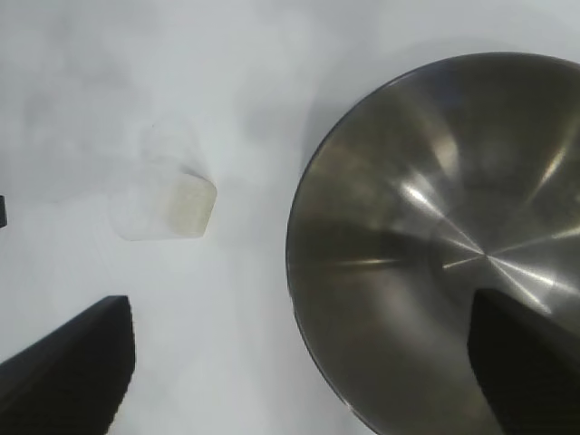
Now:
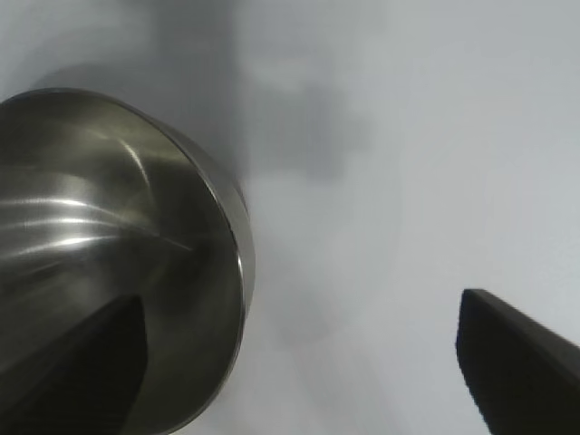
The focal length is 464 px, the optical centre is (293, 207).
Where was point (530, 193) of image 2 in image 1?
out of view
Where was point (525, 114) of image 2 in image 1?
out of view
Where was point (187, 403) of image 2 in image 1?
[362, 376]
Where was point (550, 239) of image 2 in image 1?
out of view
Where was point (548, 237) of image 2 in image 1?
out of view
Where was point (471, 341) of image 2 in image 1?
on the gripper
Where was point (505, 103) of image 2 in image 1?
out of view
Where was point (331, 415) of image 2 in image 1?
out of view
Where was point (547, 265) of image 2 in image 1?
out of view
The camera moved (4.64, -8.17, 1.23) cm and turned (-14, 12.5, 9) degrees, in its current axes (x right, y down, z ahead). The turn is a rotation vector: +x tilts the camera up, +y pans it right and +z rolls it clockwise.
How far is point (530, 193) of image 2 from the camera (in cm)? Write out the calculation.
Match in image 1: out of view, so can't triangulate
Depth: about 26.1 cm
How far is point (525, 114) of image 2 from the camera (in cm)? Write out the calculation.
Match in image 1: out of view, so can't triangulate
Depth: about 25.8 cm
